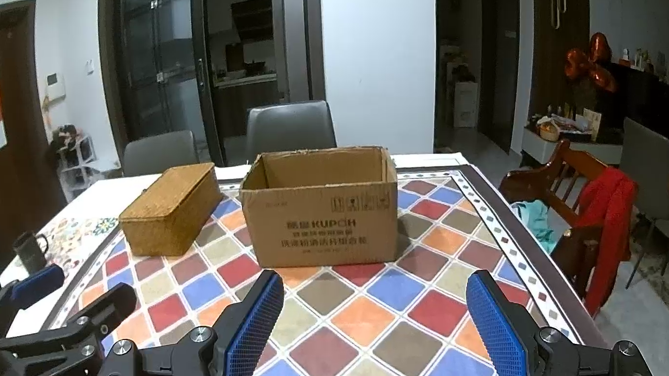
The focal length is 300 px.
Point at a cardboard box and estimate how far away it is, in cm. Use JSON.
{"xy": [315, 208], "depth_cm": 42.0}
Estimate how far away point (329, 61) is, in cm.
144.3
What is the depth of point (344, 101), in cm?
155.1
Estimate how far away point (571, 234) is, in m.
0.58
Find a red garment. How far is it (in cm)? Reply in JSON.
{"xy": [607, 199], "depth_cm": 60.5}
